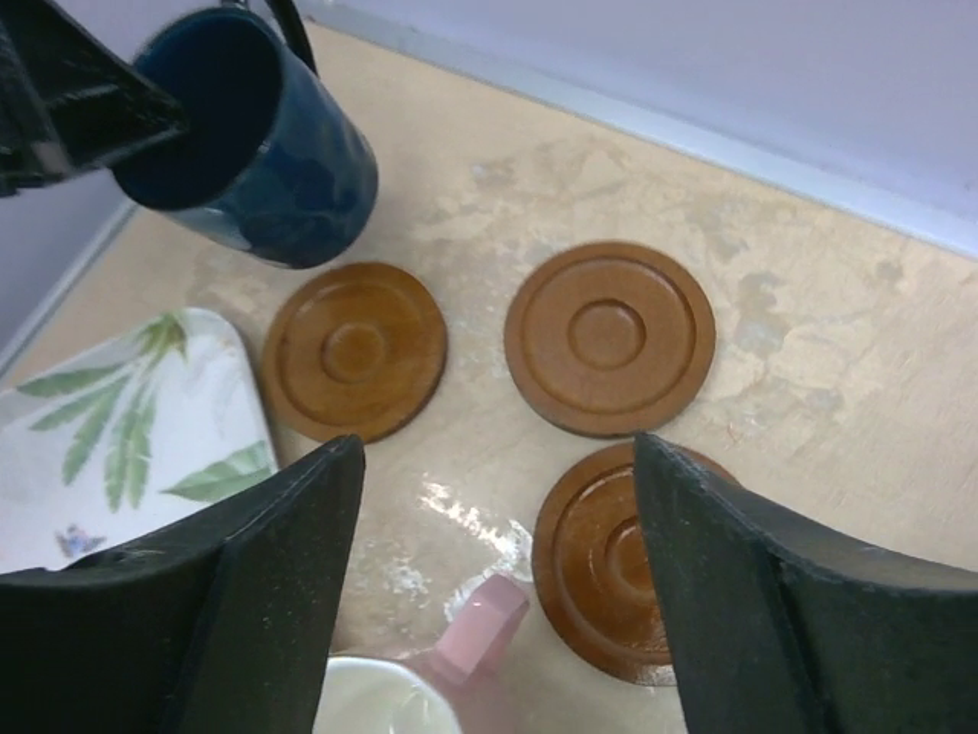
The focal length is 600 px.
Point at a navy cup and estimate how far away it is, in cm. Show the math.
Position in the image: (269, 175)
Opposite edges: (205, 234), (293, 54)
Size in pixels = √((293 − 205)² + (234 − 54)²) = 200 px
Physical size ≈ 8.1 cm
Distance from the camera = focal length × physical size ÷ size in pixels = 600 × 8.1 ÷ 200 = 24.3 cm
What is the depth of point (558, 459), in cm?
31.0
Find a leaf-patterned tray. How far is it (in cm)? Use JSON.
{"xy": [141, 431], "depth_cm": 35.3}
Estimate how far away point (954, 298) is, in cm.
30.0
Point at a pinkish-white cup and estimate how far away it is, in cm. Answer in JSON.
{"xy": [439, 691], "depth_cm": 18.2}
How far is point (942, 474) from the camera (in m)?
0.276
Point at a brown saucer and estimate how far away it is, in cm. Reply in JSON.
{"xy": [355, 355], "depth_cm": 34.3}
